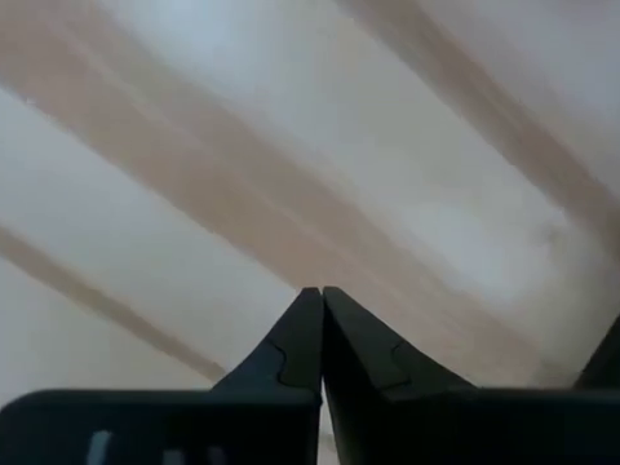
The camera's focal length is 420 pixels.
Q1. depth check: point (550, 358) beyond point (260, 265)? Answer yes or no.
A1. Yes.

Q2. dist point (499, 36) to point (550, 358)? Roughly is fine.
A2. ~14 centimetres.

Q3. how far between point (260, 265) and point (41, 354)
Roughly is fine.
A3. ~8 centimetres.

Q4. Give me the depth of point (442, 175). Roughly is fine.
A4. ~17 centimetres.

Q5. How far back is point (499, 36) relative to point (41, 354), as seen by the camera? Roughly is fine.
A5. ~4 centimetres.

Q6. So how far away from us is point (203, 314) in this picture? Roughly is fine.
A6. ~15 centimetres.

Q7. In this picture, how far from the camera is point (483, 212)? Roughly is fine.
A7. ~18 centimetres.

Q8. What distance is there between point (203, 314) and point (442, 175)? Roughly is fine.
A8. ~11 centimetres.

